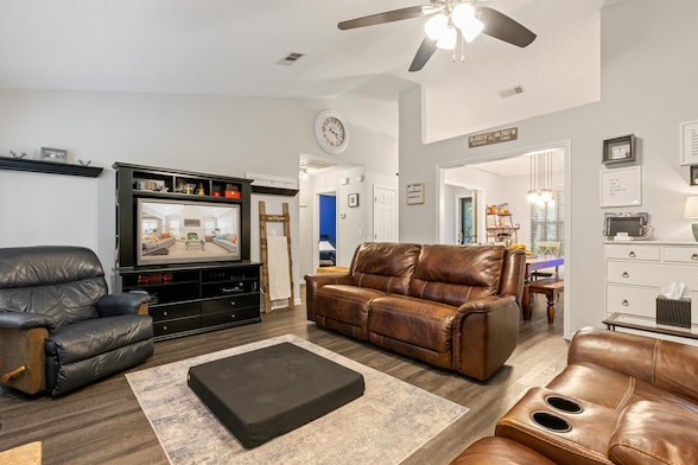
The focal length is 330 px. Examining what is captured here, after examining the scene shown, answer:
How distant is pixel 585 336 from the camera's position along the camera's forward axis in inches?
66.3

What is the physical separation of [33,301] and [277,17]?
3.16 m

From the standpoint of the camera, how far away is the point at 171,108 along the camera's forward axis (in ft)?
13.6

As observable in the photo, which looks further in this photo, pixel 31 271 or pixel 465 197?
pixel 465 197

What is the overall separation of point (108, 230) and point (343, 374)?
10.5 ft

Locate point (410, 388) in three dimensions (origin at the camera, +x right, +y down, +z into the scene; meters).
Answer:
(0.45, 1.13, 2.35)

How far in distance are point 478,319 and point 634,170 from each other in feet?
7.53

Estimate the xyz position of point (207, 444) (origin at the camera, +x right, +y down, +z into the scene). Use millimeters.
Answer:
(-757, 1135, 1746)

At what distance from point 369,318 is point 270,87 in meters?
3.34

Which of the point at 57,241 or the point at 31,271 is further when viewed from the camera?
the point at 57,241

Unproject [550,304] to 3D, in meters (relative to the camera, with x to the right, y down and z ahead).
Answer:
(2.54, 0.91, 4.07)

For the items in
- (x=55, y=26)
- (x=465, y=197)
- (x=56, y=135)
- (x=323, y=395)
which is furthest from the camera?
(x=465, y=197)

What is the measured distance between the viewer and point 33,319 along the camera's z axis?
2205 mm

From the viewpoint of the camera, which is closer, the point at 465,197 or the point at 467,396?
the point at 467,396

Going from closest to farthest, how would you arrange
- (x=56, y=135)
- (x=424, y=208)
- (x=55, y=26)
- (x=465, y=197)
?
(x=55, y=26) → (x=56, y=135) → (x=424, y=208) → (x=465, y=197)

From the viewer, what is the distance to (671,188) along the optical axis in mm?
2933

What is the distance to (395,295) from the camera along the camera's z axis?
340cm

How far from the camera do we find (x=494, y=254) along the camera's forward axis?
3052 mm

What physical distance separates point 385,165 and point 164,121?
13.9 ft

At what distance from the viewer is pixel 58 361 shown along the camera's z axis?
87.7 inches

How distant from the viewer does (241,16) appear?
2.81 m

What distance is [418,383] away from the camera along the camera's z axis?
2443 millimetres

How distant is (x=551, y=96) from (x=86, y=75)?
5923 mm
